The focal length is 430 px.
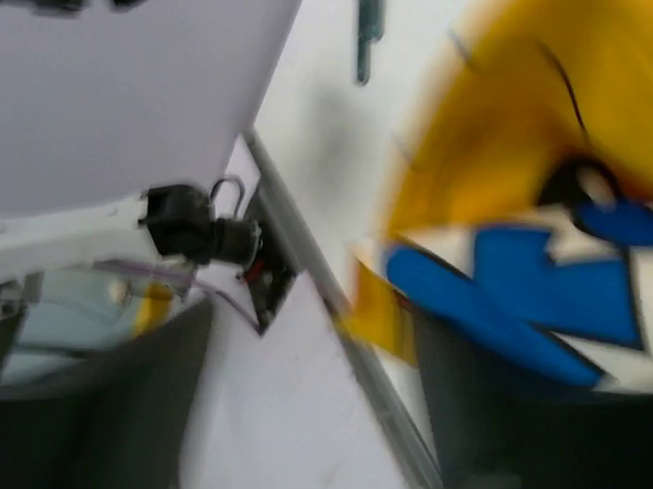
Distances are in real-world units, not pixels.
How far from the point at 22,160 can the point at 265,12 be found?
1.546 feet

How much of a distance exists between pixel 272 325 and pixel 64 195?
51.1 centimetres

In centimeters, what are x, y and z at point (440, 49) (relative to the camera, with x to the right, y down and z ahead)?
(9.2, -15.8, 35.0)

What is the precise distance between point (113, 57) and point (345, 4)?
0.390 meters

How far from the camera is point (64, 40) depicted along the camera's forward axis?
652 millimetres

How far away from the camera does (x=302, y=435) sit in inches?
15.68

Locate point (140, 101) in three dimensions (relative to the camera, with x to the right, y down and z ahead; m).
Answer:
(-0.312, -0.241, 0.728)

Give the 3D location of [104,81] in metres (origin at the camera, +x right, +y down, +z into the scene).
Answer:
(-0.357, -0.263, 0.697)

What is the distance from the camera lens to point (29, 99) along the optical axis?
67.5cm

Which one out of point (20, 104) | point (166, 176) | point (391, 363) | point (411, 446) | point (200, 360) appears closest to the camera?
point (200, 360)

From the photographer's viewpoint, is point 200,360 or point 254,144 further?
point 254,144

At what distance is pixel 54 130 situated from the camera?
27.93 inches

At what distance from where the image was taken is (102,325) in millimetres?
3478

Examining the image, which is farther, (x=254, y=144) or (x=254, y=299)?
(x=254, y=144)

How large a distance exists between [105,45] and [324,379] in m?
0.618

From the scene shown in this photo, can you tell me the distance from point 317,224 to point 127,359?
0.391m

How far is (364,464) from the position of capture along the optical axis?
1.032ft

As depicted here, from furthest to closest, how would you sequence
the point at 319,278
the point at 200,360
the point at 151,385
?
the point at 319,278
the point at 200,360
the point at 151,385

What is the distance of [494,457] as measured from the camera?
0.201 ft

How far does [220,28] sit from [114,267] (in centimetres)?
48.7

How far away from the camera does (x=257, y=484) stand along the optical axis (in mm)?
455

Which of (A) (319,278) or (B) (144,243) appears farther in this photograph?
(B) (144,243)

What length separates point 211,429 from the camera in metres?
0.613
